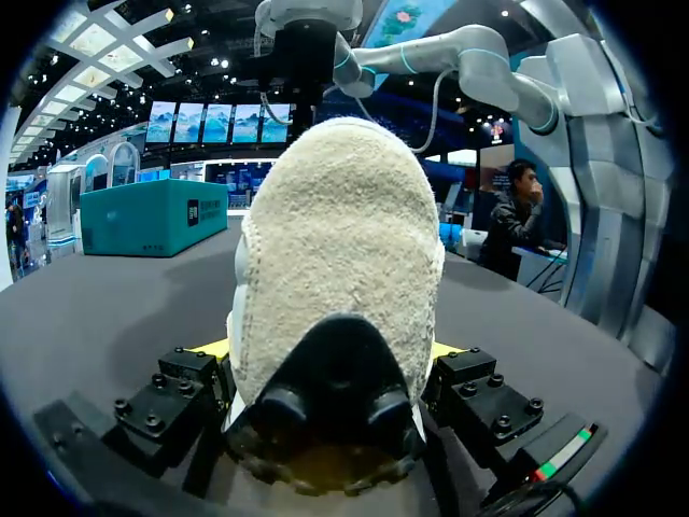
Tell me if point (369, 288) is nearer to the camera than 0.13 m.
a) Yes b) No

a)

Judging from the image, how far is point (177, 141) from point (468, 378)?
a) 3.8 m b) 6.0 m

b)

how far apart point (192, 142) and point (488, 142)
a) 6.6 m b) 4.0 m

a)

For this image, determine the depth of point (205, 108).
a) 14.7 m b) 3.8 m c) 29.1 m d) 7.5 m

b)

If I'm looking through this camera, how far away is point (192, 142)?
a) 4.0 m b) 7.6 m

a)

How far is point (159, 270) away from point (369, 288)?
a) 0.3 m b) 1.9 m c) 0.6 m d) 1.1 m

a)

